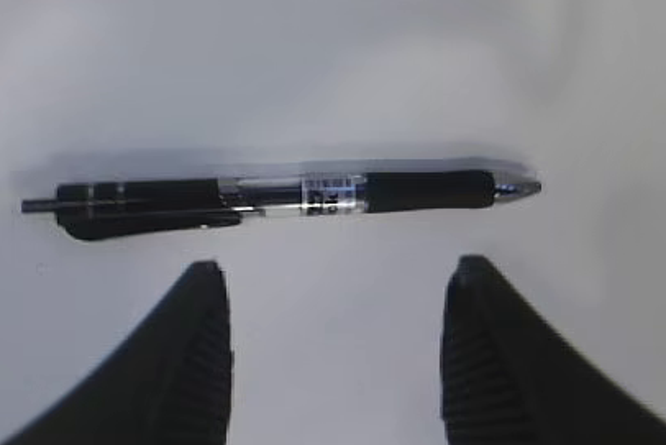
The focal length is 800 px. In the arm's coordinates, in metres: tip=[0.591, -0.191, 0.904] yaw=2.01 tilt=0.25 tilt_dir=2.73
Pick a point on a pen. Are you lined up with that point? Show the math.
Pen: at (95, 211)
Spot straight below the gripper: (251, 101)
Error right in the picture ≈ -0.043 m
Error up in the picture ≈ -0.025 m
Picture right, in the arm's axes = (cos(yaw), sin(yaw)) = (cos(2.01), sin(2.01)) = (-0.425, 0.905)
Picture up, in the arm's axes = (-sin(yaw), cos(yaw)) = (-0.905, -0.425)
Move = error right * picture right + error up * picture up = -0.043 * (-0.425, 0.905) + (-0.025) * (-0.905, -0.425) = (0.041, -0.028) m
New position = tip + move = (0.591, -0.191) + (0.041, -0.028) = (0.632, -0.219) m
Length of the move = sqrt(0.041^2 + (-0.028)^2) = 0.050 m
Lined up (within 0.02 m)? 0.050 >= 0.02, so no
